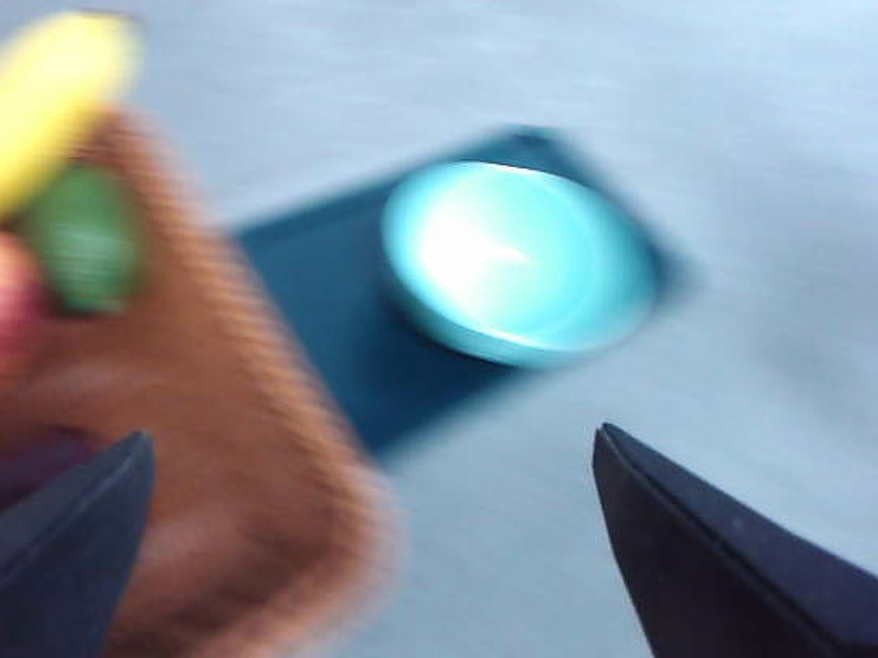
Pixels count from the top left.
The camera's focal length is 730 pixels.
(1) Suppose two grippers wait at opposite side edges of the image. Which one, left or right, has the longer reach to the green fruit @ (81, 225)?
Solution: Right.
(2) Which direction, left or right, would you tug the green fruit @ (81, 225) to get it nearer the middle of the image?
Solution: Right.
